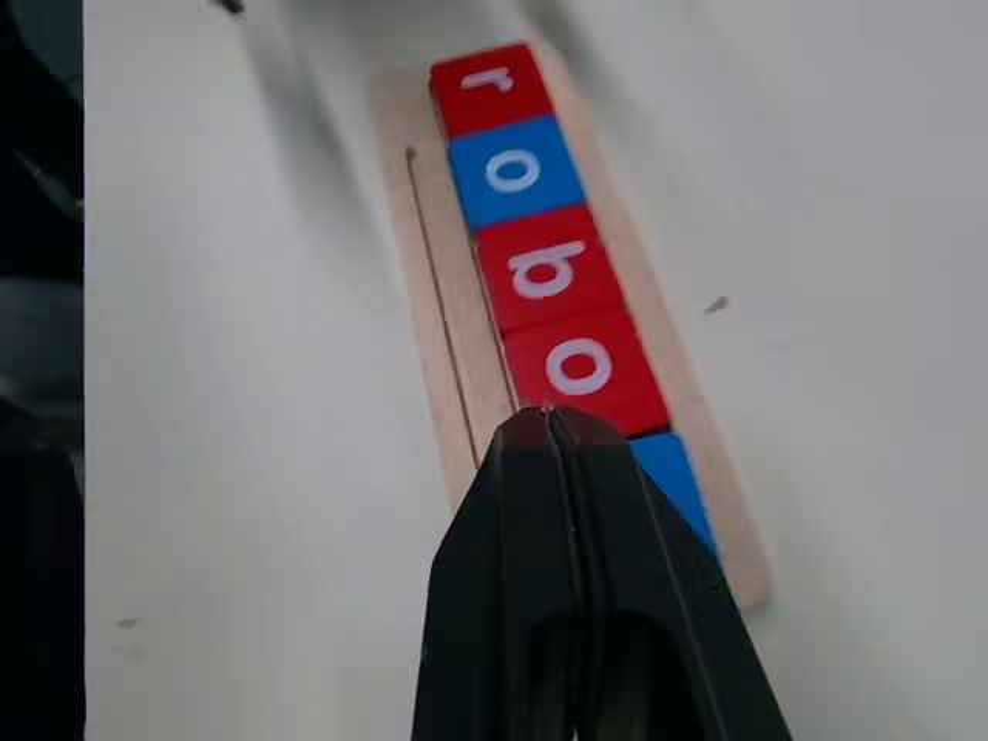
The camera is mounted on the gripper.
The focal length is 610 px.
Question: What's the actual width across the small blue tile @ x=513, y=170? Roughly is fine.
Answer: The small blue tile @ x=513, y=170 has a width of 3 cm.

